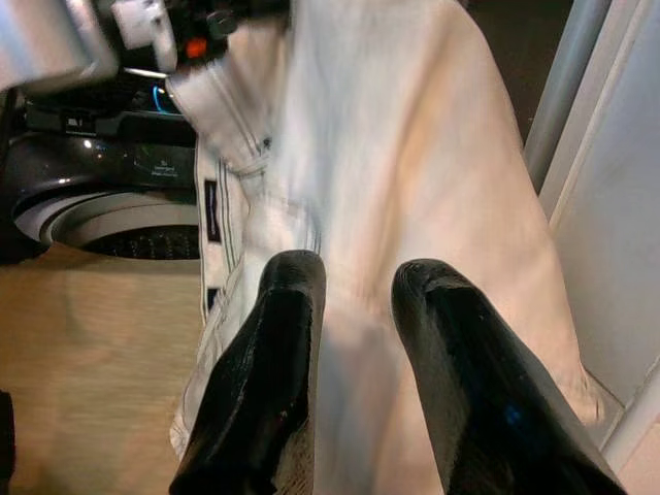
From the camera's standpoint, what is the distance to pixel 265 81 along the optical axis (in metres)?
0.28

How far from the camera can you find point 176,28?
0.23m

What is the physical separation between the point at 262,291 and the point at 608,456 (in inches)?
12.96

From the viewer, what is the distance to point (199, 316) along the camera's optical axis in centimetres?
37.9

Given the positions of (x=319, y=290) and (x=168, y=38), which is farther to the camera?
(x=168, y=38)

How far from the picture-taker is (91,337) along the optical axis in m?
0.37

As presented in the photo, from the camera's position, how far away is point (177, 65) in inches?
9.78

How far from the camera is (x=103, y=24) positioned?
0.687 ft

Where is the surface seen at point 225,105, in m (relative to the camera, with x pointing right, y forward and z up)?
(-0.068, 0.272, 0.089)

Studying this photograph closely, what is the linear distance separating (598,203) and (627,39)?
10.7 centimetres

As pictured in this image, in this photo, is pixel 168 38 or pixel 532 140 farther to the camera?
pixel 532 140

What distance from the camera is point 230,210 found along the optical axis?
1.080 ft

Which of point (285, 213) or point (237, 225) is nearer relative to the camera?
point (285, 213)

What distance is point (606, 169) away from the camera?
0.29m

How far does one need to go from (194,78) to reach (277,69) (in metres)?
0.05

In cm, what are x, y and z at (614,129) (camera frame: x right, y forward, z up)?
(19.3, 28.3, 7.7)

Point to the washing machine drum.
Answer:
[144,232]

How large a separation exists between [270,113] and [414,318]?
23.6 cm
